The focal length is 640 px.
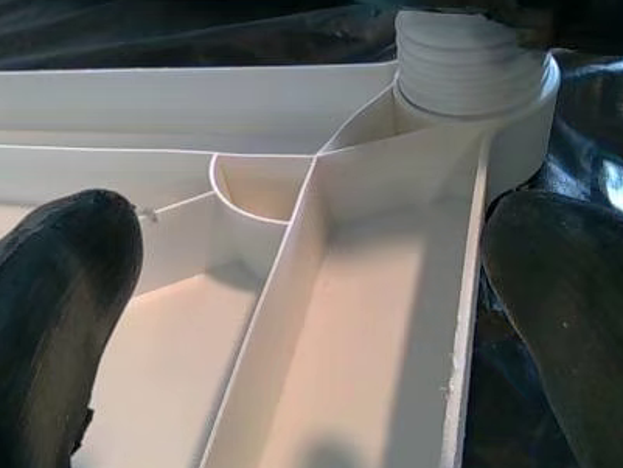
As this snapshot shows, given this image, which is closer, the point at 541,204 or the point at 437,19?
the point at 541,204

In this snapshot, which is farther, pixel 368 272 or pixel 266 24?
pixel 266 24

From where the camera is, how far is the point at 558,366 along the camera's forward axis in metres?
0.086

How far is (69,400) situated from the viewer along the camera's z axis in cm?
7.2

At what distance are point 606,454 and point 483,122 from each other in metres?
0.136

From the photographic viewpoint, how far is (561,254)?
0.085m

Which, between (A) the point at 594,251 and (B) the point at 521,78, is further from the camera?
(B) the point at 521,78

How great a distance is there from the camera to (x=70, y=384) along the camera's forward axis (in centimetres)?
7.2

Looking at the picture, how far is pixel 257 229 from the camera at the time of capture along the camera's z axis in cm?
19.0

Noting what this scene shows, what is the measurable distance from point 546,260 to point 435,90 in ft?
0.394

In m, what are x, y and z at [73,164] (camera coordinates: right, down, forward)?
(-0.088, -0.026, 0.228)

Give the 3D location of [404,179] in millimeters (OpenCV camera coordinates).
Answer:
(29, -18, 203)

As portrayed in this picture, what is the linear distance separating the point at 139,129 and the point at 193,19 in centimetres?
10.0

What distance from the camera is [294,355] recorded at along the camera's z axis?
17.8 centimetres

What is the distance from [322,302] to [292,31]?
16.8 cm

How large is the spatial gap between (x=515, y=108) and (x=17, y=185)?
7.27 inches

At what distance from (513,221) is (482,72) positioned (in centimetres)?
10.4

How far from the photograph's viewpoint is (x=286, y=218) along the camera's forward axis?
0.688 feet

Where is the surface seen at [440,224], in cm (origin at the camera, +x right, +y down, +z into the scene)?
(3.9, -0.3, 19.9)

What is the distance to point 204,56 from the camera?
303 millimetres

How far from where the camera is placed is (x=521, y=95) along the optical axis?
0.640ft

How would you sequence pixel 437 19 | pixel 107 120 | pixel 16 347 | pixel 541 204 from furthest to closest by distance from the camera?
1. pixel 107 120
2. pixel 437 19
3. pixel 541 204
4. pixel 16 347

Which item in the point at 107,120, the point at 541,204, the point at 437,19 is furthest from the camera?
the point at 107,120
